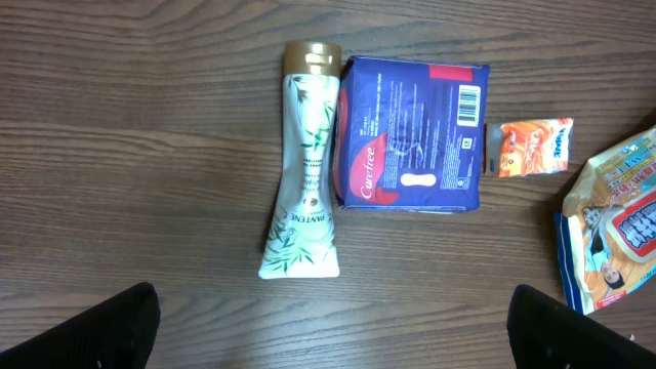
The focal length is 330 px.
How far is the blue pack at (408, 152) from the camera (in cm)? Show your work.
Actual size ≈ 12.0 cm
Edges: (404, 209), (415, 61)
Size in the image = √((415 - 404)² + (209 - 61)²) = 148 px
Depth = focal length × actual size / size in the image = 330 × 12.0 / 148 = 26.8 cm
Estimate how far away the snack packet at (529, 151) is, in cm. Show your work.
Actual size ≈ 4.9 cm
Edges: (527, 121), (531, 173)
Size in the image = √((531 - 527)² + (173 - 121)²) = 52 px
Depth = focal length × actual size / size in the image = 330 × 4.9 / 52 = 31.1 cm
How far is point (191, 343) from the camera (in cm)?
33.7
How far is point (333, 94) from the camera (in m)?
0.273
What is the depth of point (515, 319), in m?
0.090
